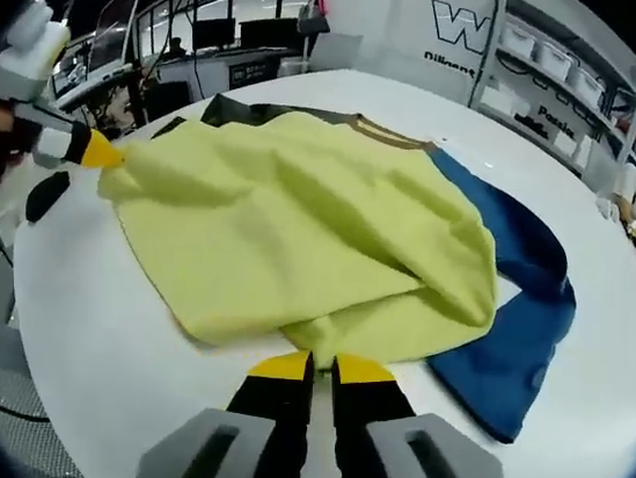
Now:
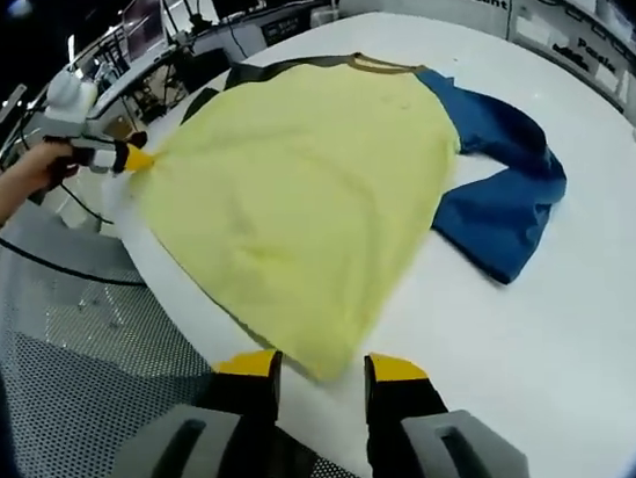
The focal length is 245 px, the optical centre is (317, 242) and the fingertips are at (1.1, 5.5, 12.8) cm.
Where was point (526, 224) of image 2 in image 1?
[535, 368]
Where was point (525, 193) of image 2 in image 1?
[537, 328]
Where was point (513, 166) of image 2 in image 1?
[527, 291]
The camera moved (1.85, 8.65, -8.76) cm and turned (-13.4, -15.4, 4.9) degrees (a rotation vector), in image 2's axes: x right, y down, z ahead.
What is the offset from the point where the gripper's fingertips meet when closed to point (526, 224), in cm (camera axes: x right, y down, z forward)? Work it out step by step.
Match in image 1: (535, 368)
Lens distortion: too large to triangulate
Depth ≈ 14.3 cm
Right of the camera ≈ 16.8 cm
Down from the camera ≈ -1.4 cm
Offset = (right, down, depth) - fingertips = (16.8, -1.4, 14.3) - (1.1, 5.5, 12.8) = (15.7, -6.9, 1.5) cm
Would the fingertips close on that exact spot? no
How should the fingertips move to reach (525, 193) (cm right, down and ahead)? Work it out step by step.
Match in image 1: (537, 328)
Lens distortion: too large to triangulate
Depth ≈ 15.3 cm
Right of the camera ≈ 18.2 cm
Down from the camera ≈ -4.3 cm
Offset = (right, down, depth) - fingertips = (18.2, -4.3, 15.3) - (1.1, 5.5, 12.8) = (17.1, -9.8, 2.5) cm
Would the fingertips close on that exact spot? no
